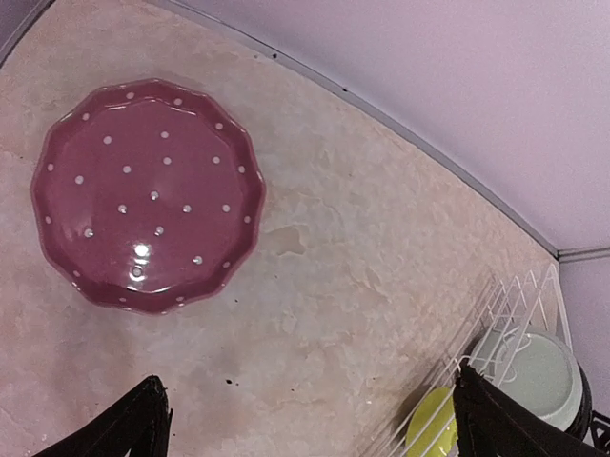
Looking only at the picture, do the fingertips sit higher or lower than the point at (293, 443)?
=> Higher.
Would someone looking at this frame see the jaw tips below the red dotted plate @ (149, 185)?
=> Yes.
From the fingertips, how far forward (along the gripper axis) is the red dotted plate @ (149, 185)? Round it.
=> 18cm.
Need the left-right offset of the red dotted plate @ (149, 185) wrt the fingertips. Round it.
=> 13cm left.
